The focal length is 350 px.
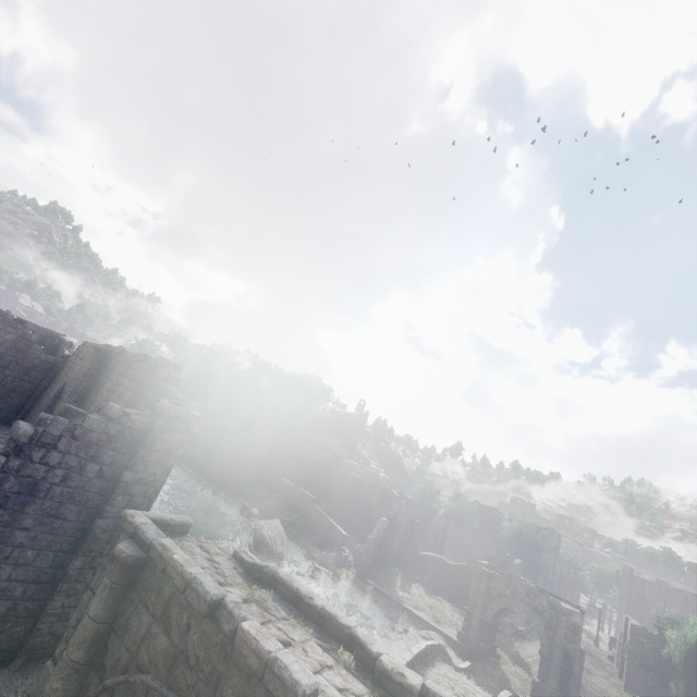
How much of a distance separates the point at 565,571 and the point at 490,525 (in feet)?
68.1

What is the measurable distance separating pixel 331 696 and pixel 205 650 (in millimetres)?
1968

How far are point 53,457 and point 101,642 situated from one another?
5470 mm

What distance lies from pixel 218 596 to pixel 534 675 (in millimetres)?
34626

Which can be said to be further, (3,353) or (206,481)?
(206,481)

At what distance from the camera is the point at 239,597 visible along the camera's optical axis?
6566 mm

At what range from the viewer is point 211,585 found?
584 cm

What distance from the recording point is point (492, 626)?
1116 inches

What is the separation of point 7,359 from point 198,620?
26.9 meters

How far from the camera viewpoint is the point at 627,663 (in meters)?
33.4

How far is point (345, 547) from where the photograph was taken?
39.6 metres

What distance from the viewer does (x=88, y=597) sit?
7047 mm

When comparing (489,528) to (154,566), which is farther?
(489,528)

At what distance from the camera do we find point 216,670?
4992 millimetres

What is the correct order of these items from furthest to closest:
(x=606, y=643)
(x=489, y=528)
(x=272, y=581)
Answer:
(x=489, y=528), (x=606, y=643), (x=272, y=581)

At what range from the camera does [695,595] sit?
5444 centimetres

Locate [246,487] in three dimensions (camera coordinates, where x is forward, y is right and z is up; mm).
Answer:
(46844, -13687, -18664)

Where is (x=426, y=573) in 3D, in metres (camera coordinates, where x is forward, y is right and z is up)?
(41.22, 9.21, -26.60)

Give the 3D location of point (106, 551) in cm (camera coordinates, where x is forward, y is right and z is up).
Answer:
(1045, -726, -609)

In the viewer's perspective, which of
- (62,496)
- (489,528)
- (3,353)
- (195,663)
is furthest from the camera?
(489,528)

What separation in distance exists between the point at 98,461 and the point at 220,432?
42.5m

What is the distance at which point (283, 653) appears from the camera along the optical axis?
4.75 metres

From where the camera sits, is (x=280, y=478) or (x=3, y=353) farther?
(x=280, y=478)
